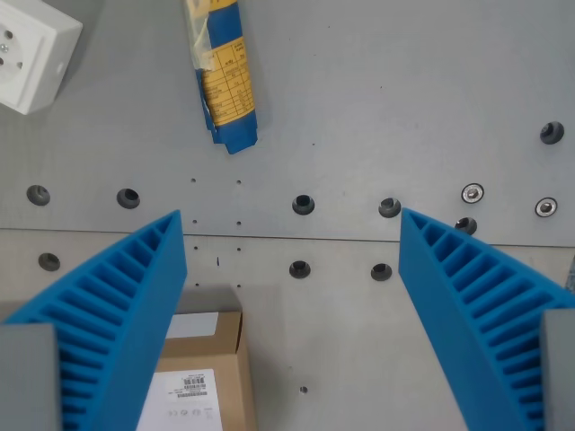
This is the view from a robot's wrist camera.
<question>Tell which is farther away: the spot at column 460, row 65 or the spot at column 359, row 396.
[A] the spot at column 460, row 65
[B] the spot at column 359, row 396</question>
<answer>[B] the spot at column 359, row 396</answer>
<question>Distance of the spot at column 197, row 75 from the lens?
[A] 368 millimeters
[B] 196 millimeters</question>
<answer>[A] 368 millimeters</answer>
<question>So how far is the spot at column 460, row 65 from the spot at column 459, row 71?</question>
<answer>4 millimeters</answer>
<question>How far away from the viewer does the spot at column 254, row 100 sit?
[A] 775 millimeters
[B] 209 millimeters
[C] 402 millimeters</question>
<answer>[C] 402 millimeters</answer>
